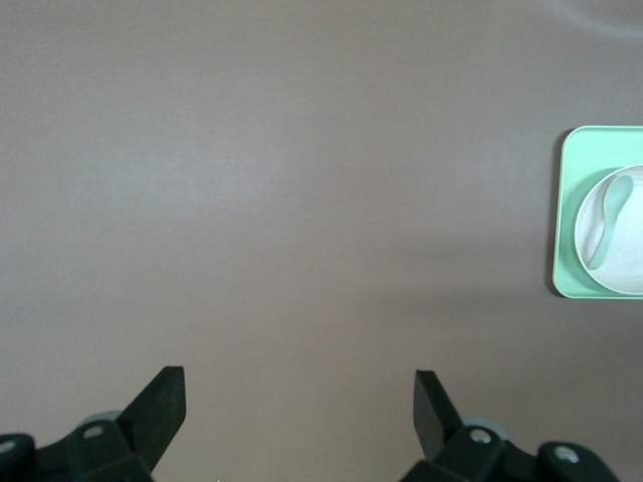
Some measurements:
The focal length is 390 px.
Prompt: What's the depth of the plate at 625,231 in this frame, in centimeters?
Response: 59.6cm.

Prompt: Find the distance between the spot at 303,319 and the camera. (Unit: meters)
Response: 0.625m.

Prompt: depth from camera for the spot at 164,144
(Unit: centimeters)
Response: 60.0cm.

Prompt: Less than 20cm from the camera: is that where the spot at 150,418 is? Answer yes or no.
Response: Yes.

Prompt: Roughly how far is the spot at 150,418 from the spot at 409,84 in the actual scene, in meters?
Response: 0.585m.

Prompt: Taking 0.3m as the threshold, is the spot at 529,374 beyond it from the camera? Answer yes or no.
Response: Yes.

